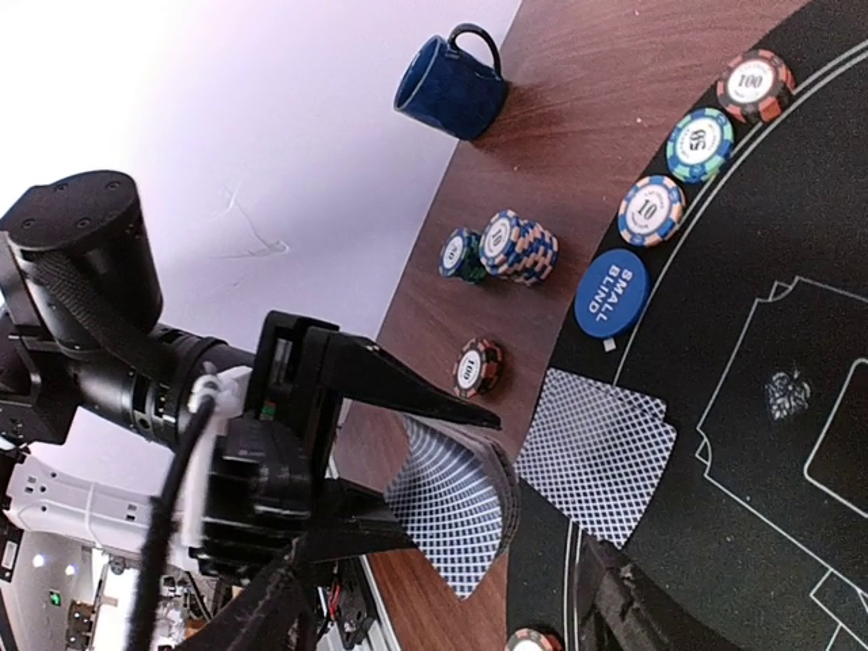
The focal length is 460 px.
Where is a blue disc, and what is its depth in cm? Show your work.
Pixel: (613, 288)
Edge pixels: (591, 336), (632, 254)
Apparent size = sqrt((632 - 591)^2 + (336 - 254)^2) = 92 px
Actual size ≈ 4.7 cm
Depth = focal length * actual size / apparent size = 460 * 4.7 / 92 = 23.5 cm
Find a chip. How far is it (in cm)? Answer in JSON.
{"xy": [700, 143], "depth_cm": 19.1}
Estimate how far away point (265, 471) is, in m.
0.10
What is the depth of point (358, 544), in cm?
17.1
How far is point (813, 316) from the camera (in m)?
0.13
